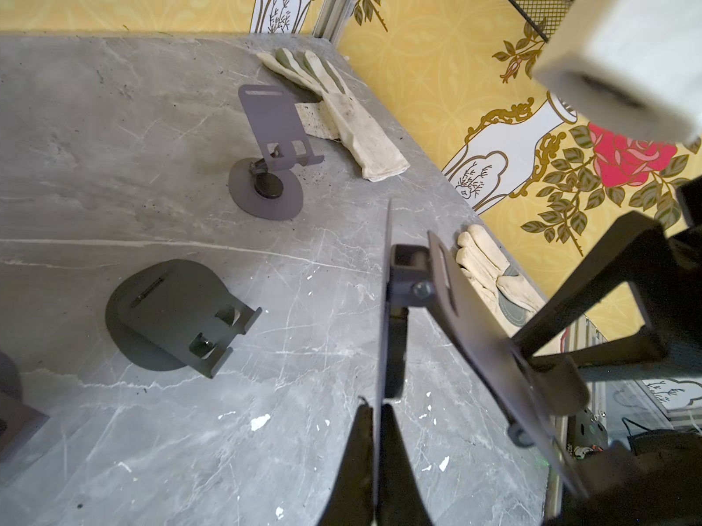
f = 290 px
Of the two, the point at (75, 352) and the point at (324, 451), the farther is the point at (324, 451).
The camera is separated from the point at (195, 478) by eight inches.
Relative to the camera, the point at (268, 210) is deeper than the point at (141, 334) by five inches.
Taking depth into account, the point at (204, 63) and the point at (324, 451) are eighteen inches apart.
